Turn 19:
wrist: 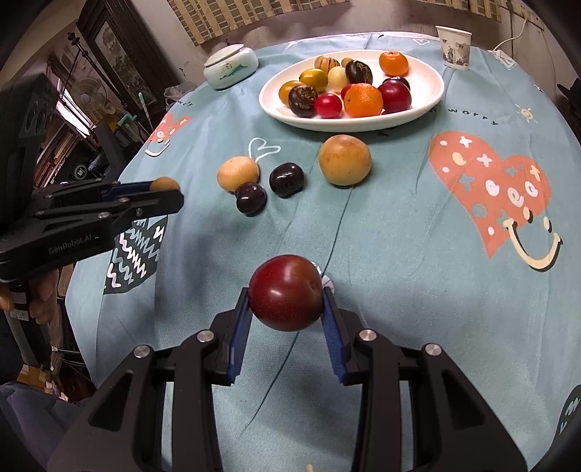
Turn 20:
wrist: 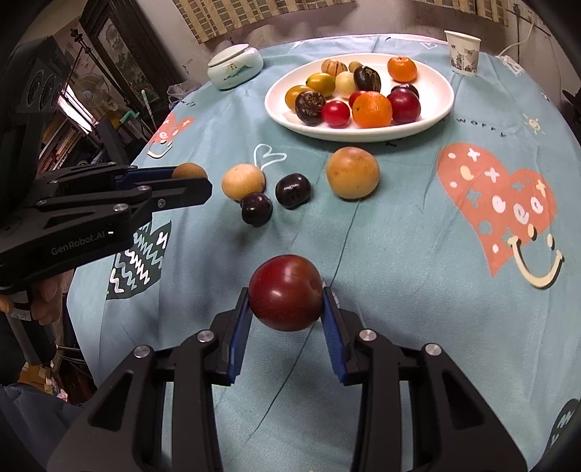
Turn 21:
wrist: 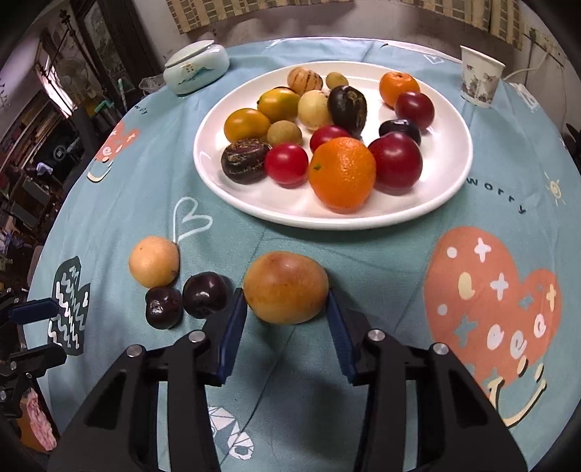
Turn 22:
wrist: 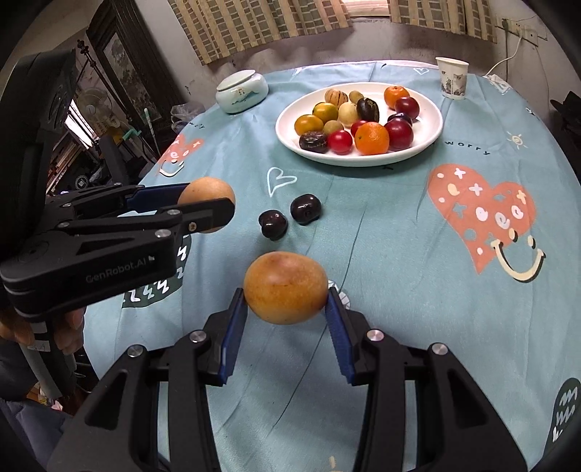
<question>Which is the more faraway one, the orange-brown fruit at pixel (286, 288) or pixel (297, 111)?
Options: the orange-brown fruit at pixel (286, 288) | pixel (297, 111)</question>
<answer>pixel (297, 111)</answer>
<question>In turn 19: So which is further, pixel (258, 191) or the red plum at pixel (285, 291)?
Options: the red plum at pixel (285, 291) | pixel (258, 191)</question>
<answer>pixel (258, 191)</answer>
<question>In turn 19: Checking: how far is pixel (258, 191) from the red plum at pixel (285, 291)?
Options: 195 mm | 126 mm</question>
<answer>126 mm</answer>
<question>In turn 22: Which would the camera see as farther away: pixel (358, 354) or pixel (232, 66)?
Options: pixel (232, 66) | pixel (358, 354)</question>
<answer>pixel (232, 66)</answer>
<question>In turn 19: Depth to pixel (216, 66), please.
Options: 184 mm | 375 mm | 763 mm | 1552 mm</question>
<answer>375 mm</answer>
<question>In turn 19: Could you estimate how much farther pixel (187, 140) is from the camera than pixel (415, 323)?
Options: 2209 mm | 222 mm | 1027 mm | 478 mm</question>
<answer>222 mm</answer>
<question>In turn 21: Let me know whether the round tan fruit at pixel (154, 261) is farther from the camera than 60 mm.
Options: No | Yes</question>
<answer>Yes</answer>
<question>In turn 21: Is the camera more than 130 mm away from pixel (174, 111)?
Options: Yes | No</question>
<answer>Yes</answer>
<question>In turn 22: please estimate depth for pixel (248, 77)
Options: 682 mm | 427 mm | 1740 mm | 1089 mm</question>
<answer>427 mm</answer>
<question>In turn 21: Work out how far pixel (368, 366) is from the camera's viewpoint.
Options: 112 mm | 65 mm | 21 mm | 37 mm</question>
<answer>65 mm</answer>
